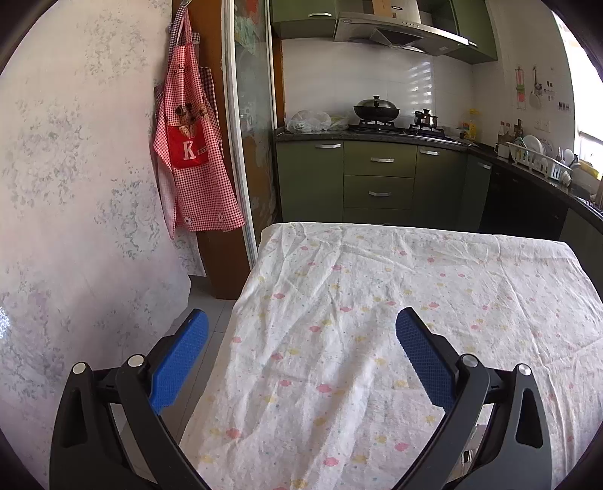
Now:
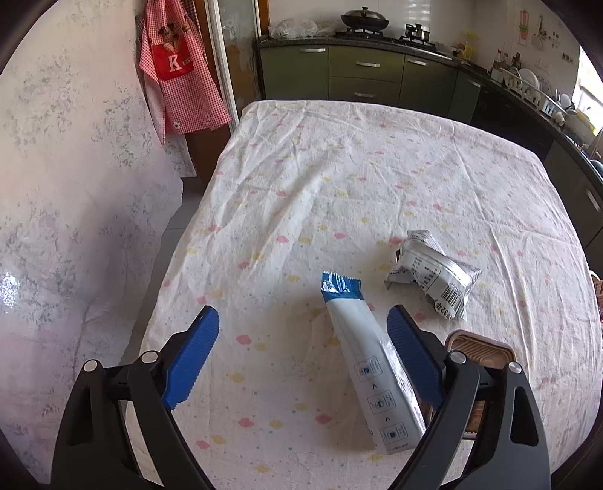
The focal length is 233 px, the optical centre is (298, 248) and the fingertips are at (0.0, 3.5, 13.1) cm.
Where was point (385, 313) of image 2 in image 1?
out of view
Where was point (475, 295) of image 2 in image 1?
out of view
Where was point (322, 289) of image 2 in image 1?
out of view
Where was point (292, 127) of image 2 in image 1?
[327, 269]
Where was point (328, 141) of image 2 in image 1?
[373, 293]
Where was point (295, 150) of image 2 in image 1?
[335, 310]
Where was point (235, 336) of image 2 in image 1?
out of view
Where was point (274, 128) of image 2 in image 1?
[304, 270]
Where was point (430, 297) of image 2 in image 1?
out of view
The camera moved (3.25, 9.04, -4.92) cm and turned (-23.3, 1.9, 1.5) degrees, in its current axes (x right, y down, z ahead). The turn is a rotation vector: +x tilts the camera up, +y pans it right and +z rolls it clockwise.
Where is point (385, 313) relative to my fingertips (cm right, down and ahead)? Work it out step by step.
Same point in image 1: out of view, so can't triangulate
Depth ~ 15.4 cm
Right of the camera ~ 6.2 cm
Down from the camera ~ 4.7 cm
Offset = (right, down, depth) - fingertips = (6.2, 4.7, 15.4) - (0.0, 3.5, 13.1) = (6.2, 1.2, 2.3) cm
Is that point where the fingertips would close? no
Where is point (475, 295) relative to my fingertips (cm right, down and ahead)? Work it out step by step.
Same point in image 1: out of view, so can't triangulate
Depth ~ 15.3 cm
Right of the camera ~ 15.1 cm
Down from the camera ~ 4.0 cm
Offset = (right, down, depth) - fingertips = (15.1, 4.0, 15.3) - (0.0, 3.5, 13.1) = (15.1, 0.5, 2.2) cm
Is that point where the fingertips would close? no
